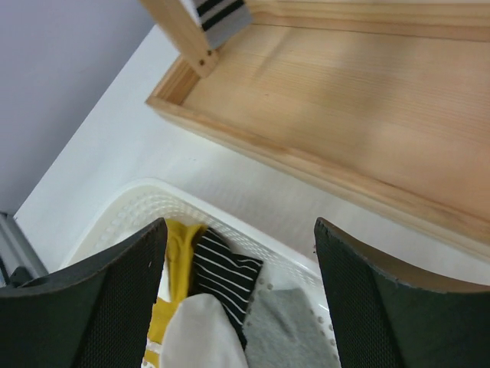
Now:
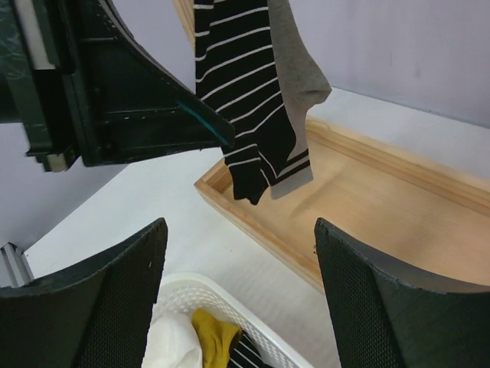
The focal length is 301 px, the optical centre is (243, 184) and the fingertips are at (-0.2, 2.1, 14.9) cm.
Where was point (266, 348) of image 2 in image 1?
[236, 240]
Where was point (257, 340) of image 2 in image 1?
[226, 234]
